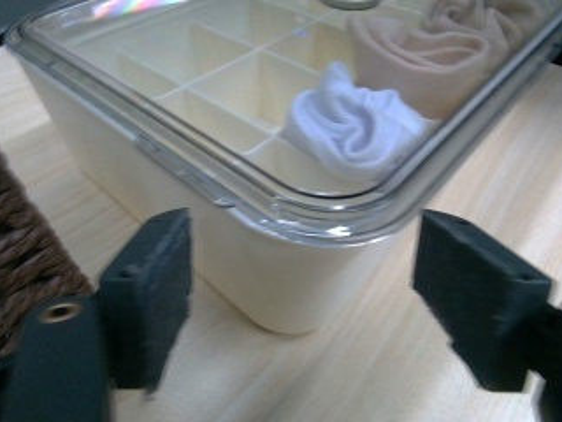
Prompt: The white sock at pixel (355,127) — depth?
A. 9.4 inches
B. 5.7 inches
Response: B

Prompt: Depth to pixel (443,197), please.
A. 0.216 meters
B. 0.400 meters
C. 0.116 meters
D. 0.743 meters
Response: A

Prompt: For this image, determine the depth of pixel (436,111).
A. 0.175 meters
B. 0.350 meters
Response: A

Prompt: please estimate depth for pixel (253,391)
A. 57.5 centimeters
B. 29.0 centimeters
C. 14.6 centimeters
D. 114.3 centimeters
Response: C

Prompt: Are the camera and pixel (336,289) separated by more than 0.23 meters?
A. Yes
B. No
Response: B

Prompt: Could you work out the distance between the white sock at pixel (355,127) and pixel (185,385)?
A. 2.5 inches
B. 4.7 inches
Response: B

